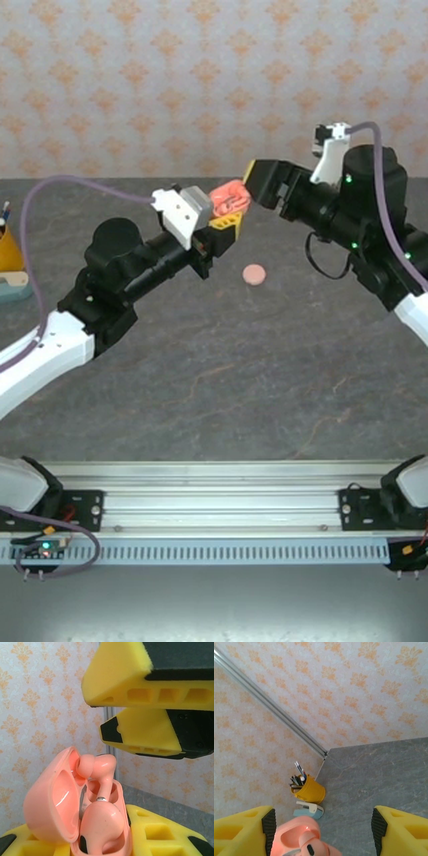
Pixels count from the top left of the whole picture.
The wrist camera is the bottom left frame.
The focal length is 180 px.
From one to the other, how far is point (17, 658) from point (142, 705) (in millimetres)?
506

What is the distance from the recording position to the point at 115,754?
2.788 feet

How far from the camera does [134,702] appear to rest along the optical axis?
80 millimetres

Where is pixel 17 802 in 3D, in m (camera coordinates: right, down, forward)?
(-0.271, 0.162, 0.529)

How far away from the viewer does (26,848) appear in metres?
0.062

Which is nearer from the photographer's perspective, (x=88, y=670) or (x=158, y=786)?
(x=88, y=670)

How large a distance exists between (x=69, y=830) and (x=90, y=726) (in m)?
0.684

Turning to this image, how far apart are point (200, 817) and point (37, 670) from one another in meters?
0.687

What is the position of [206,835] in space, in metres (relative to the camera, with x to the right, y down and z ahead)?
(0.289, 0.251, 0.534)

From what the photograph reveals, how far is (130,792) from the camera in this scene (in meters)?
0.746

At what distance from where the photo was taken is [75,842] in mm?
65

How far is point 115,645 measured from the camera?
7.2 cm

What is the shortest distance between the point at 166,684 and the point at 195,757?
93mm

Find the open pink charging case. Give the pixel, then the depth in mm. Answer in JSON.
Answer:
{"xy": [48, 810], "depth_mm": 58}

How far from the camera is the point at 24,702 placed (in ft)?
1.633

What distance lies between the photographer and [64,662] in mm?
581

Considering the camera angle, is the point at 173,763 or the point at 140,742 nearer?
the point at 140,742

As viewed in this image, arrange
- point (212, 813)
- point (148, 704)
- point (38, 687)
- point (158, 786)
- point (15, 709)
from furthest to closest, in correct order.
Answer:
1. point (158, 786)
2. point (212, 813)
3. point (38, 687)
4. point (15, 709)
5. point (148, 704)
